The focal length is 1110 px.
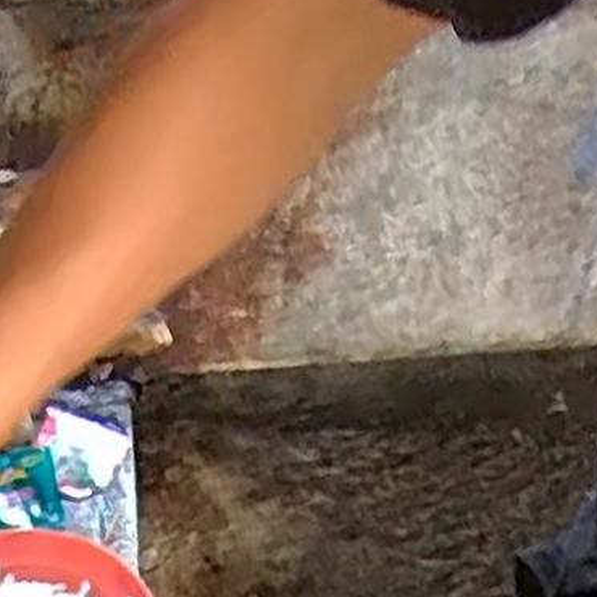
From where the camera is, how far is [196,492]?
173.0 centimetres

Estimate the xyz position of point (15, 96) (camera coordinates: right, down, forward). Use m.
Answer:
(-0.370, -0.265, 1.420)

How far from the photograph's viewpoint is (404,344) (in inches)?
72.90

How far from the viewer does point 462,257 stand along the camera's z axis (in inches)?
69.86

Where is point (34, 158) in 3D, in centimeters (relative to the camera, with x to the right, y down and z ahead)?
(-37.6, -19.9, 155.2)

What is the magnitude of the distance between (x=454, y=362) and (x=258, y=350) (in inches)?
14.30

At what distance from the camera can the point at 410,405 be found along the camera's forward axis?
1871 mm

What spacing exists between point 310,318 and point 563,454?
0.512 m

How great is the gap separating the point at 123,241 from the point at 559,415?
160.8 cm

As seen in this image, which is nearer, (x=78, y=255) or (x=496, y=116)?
(x=78, y=255)

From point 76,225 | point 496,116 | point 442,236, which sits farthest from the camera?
point 442,236

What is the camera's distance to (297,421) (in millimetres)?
1799

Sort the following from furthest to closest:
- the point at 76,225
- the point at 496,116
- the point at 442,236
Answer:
the point at 442,236
the point at 496,116
the point at 76,225

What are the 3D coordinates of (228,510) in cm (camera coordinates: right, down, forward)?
(-10.9, 32.7, 172.7)

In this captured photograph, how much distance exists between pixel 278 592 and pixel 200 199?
1.333 m

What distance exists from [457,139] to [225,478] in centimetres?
63.5

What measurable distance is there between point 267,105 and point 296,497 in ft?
4.624

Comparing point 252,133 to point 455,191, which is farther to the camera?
point 455,191

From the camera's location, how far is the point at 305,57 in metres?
0.400

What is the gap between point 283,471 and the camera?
1776mm

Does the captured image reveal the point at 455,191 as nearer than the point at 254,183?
No

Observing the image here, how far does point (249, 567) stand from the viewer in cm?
167.2

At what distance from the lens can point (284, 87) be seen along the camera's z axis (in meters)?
0.401
